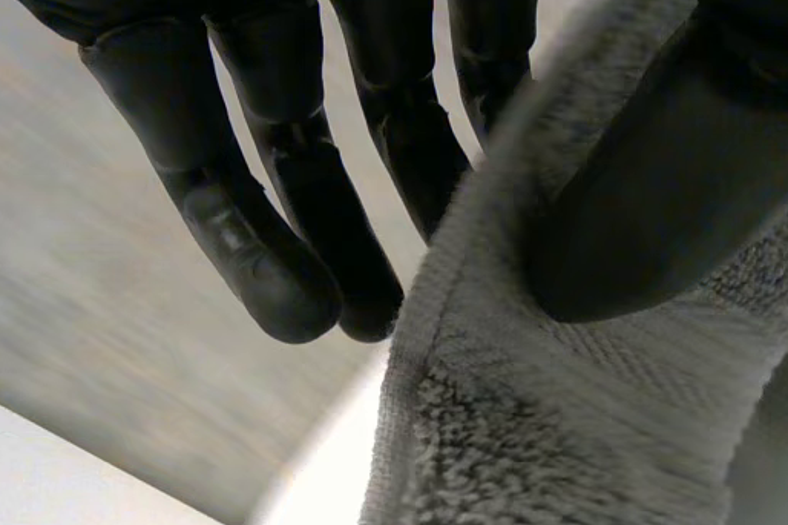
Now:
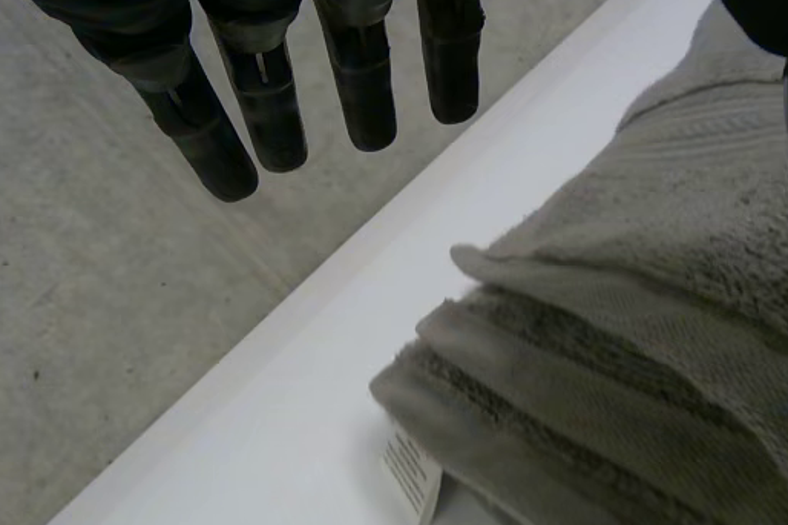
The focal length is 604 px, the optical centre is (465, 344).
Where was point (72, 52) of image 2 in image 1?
out of view
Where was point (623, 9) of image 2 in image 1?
out of view
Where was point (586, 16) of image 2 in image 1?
out of view
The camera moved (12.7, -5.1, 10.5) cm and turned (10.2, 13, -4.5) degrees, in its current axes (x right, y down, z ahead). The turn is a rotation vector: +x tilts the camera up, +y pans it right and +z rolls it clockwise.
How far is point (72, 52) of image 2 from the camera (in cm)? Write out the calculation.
Match in image 1: out of view, so can't triangulate
Depth ≈ 51.4 cm
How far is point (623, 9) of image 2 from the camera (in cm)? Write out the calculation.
Match in image 1: out of view, so can't triangulate
Depth ≈ 67.1 cm
